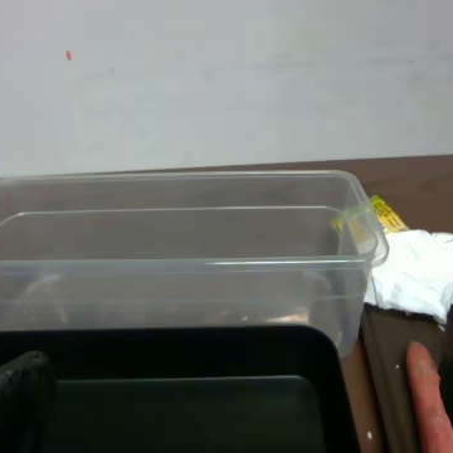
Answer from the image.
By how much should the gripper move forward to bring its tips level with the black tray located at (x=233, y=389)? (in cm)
~13.0 cm
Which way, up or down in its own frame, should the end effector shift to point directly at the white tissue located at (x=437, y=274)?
down
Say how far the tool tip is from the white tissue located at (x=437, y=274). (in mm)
~279 mm
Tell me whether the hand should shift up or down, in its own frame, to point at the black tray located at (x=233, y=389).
down
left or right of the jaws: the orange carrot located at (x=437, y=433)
right
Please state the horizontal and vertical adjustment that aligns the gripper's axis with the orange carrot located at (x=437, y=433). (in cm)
10.5 cm right / 13.0 cm down
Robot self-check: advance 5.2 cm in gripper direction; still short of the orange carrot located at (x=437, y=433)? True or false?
true
